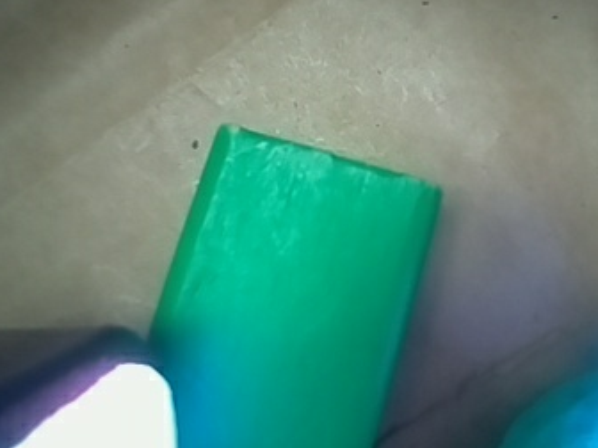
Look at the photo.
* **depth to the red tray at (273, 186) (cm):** No red tray in view
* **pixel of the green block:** (292, 333)
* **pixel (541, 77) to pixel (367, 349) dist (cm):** 4.6
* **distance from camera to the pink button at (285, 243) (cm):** Not in frame
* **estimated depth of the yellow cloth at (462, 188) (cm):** No yellow cloth visible
